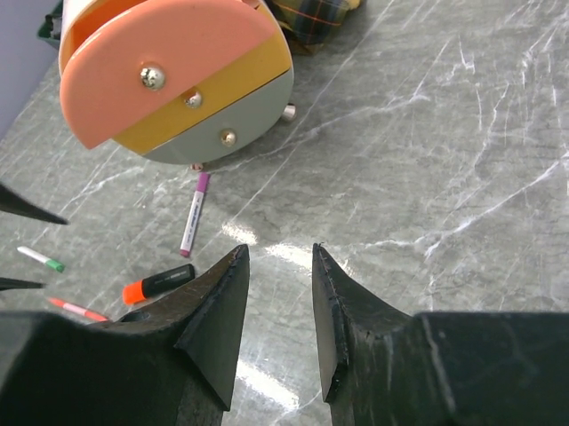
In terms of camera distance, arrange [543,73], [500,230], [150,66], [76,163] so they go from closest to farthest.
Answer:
[150,66]
[500,230]
[543,73]
[76,163]

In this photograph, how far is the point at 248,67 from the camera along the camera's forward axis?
1.214 feet

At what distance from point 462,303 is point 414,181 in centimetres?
14.1

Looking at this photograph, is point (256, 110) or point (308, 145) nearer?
point (256, 110)

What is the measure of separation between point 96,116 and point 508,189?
41.0cm

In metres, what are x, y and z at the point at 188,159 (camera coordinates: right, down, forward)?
(-0.137, -0.070, 0.469)

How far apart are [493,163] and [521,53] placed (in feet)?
0.489

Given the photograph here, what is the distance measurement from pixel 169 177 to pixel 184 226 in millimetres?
96

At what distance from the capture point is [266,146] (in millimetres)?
494

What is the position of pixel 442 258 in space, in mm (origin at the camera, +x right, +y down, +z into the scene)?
(155, 49, 357)

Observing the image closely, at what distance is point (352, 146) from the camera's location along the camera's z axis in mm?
443

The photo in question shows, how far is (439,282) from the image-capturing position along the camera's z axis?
350 mm

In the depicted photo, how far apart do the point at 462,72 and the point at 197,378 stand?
0.468m

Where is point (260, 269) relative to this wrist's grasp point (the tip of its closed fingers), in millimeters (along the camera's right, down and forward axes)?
(-31, 53, 277)

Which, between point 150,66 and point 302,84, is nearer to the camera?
point 150,66

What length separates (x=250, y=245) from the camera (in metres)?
0.444

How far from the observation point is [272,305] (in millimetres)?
404

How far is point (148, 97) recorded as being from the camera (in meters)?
0.316

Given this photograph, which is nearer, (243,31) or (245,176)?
(243,31)

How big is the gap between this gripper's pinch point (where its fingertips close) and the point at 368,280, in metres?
0.250

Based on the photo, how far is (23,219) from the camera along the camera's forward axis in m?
0.639

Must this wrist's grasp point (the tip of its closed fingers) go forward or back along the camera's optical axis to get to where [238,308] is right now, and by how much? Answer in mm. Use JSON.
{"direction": "back", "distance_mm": 20}

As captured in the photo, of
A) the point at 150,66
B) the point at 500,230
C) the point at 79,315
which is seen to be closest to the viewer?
the point at 150,66

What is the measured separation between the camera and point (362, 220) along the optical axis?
403 millimetres

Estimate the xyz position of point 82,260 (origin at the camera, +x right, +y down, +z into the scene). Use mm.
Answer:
(-329, 78, 545)

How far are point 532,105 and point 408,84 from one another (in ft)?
0.460

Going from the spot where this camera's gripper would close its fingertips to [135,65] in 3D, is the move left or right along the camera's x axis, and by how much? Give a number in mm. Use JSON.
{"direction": "left", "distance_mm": 125}
